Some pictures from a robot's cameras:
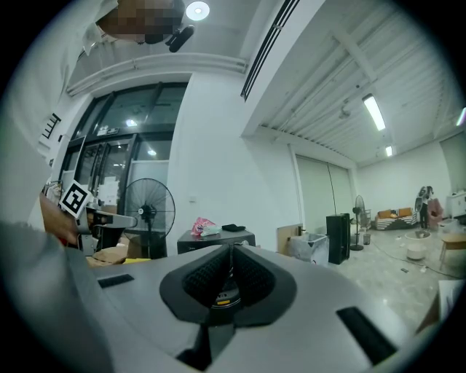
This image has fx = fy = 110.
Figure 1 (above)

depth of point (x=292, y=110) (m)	1.60
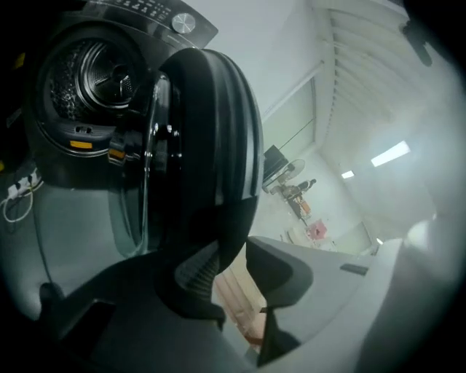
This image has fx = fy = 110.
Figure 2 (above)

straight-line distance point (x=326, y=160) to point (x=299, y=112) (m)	3.75
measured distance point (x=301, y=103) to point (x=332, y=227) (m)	5.55
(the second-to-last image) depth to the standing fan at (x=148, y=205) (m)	1.19
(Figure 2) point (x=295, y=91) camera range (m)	1.32
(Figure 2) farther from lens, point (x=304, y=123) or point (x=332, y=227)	point (x=332, y=227)
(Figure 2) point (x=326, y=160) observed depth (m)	4.35
